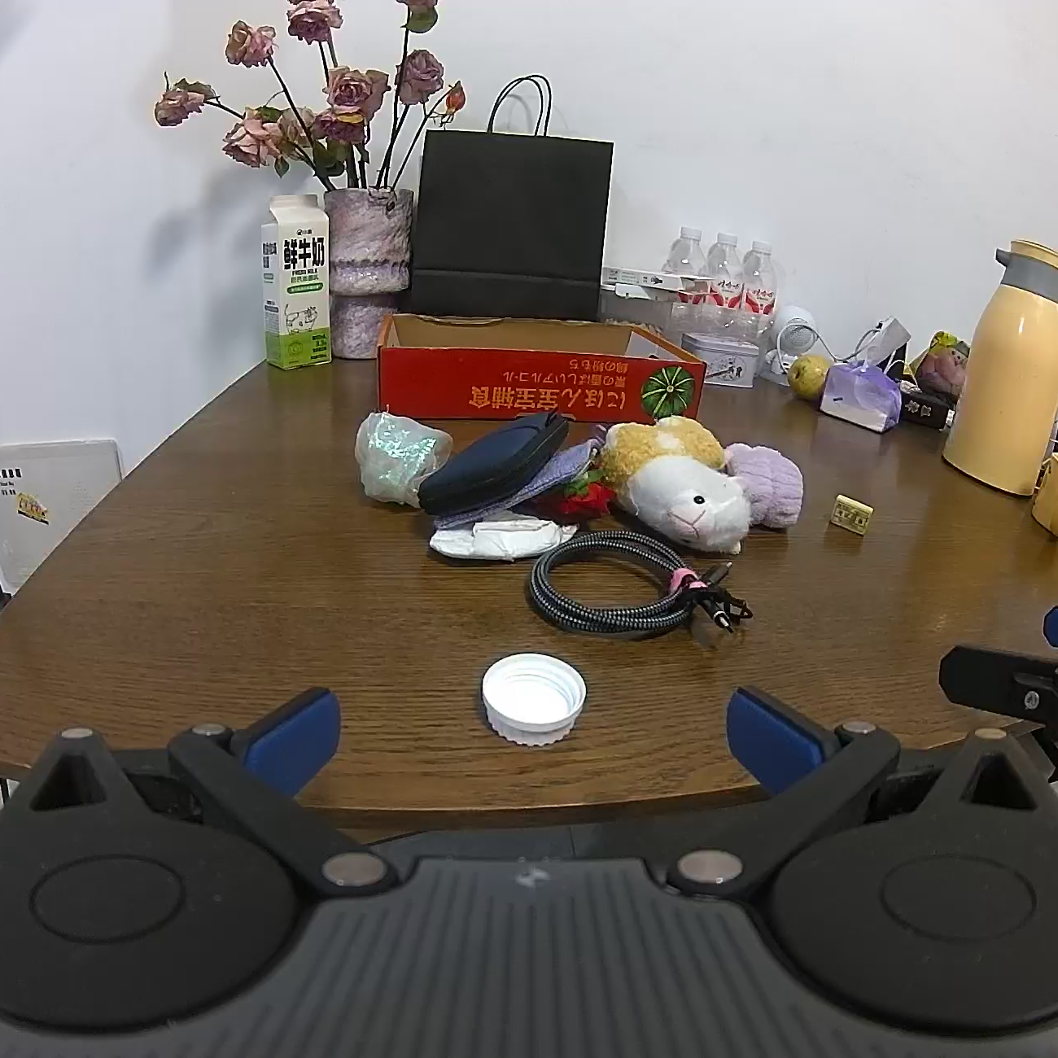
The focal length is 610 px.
Input: 2 in of clearance, enough for the white plastic cap near (535,696)? Yes or no?
Output: yes
Input: Which one's further back, the white plastic cap near (535,696) or the yellow jug?
Output: yellow jug
Input: Depth of the milk carton from the viewer, in inches? Number only.
Output: 26
Input: how far is the white plastic cap near (535,696) from the yellow jug near (1009,402) in real life
(in inches) Number only.
Output: 27
